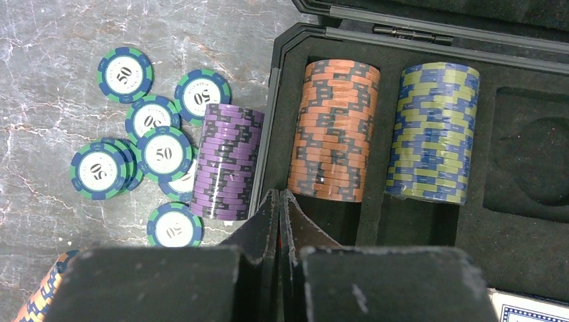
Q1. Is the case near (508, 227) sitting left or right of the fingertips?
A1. Right

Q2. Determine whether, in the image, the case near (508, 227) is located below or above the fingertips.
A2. Below

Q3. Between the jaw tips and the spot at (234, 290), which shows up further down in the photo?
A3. The spot at (234, 290)

